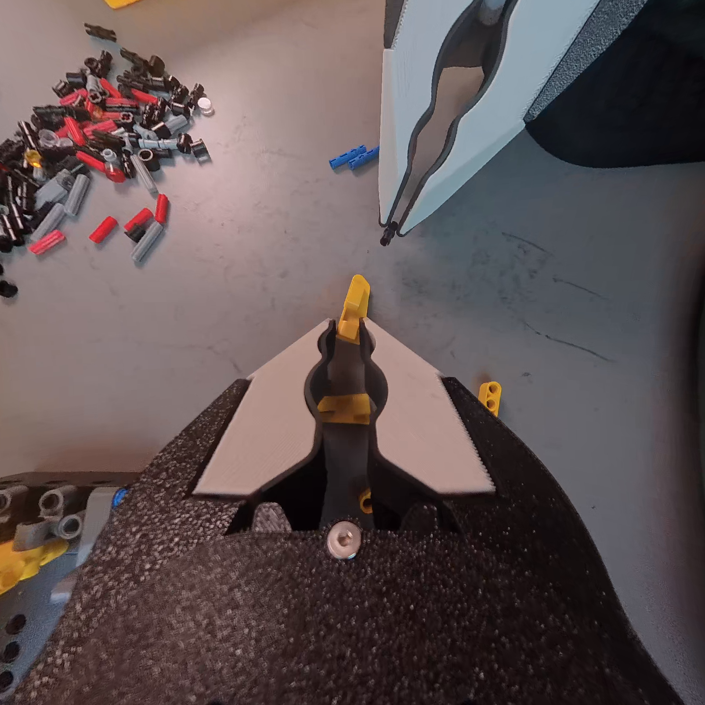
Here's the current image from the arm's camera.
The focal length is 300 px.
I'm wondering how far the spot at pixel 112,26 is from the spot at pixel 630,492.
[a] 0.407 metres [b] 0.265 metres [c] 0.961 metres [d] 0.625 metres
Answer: [a] 0.407 metres
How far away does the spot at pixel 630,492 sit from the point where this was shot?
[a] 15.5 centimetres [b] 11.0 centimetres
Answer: [a] 15.5 centimetres
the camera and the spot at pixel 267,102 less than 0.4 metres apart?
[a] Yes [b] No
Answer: [a] Yes
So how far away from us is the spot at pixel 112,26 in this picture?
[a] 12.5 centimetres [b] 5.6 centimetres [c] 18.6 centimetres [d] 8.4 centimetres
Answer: [c] 18.6 centimetres
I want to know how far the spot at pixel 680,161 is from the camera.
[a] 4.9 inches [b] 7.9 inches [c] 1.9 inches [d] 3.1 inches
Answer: [b] 7.9 inches
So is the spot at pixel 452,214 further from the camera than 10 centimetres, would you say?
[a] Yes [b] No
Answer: [a] Yes
